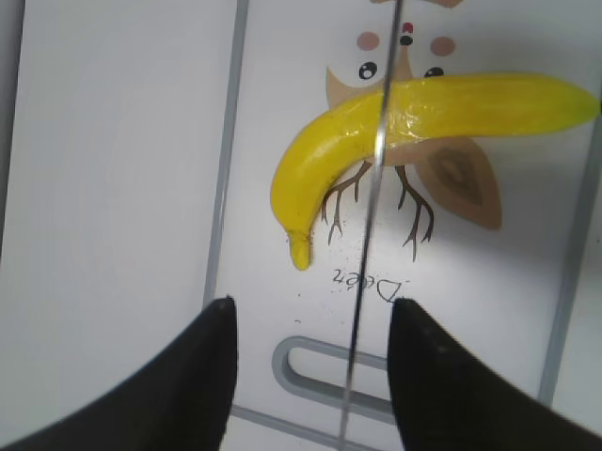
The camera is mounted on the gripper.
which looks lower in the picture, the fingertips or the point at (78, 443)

The point at (78, 443)

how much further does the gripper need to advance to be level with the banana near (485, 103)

Approximately 13.6 centimeters

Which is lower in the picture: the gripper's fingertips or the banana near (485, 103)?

The gripper's fingertips

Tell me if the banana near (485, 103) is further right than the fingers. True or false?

True

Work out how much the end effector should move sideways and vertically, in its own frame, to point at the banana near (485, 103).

Right 8.8 centimeters, up 4.2 centimeters

